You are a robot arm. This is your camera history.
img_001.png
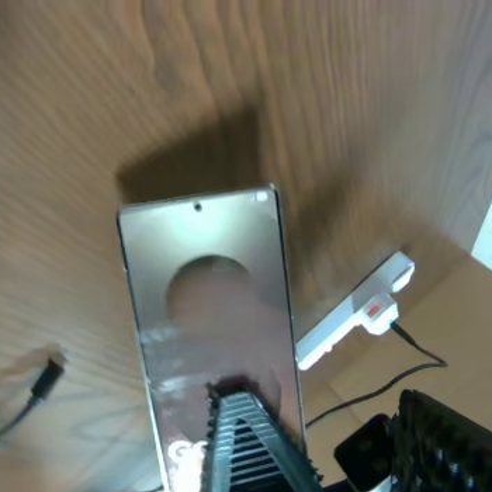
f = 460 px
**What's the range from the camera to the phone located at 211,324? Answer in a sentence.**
Its depth is about 220 mm.

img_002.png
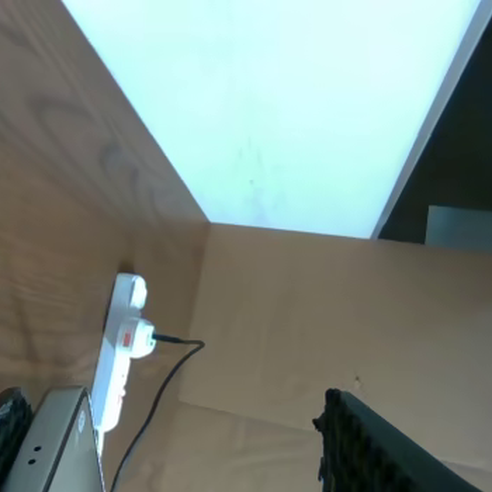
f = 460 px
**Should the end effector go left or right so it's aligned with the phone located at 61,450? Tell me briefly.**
Hmm, left.

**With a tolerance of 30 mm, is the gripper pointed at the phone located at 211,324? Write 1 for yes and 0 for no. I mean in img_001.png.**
0

